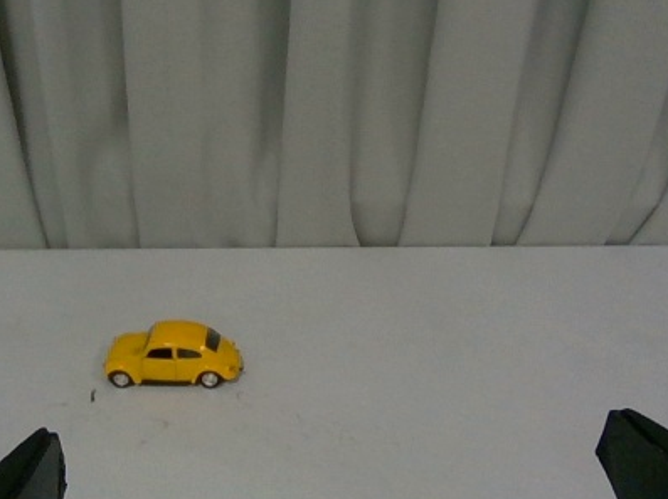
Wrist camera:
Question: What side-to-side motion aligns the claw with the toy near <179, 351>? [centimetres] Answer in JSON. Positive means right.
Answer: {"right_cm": -6.0}

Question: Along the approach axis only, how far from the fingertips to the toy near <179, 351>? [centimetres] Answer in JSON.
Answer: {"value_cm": 31.9}

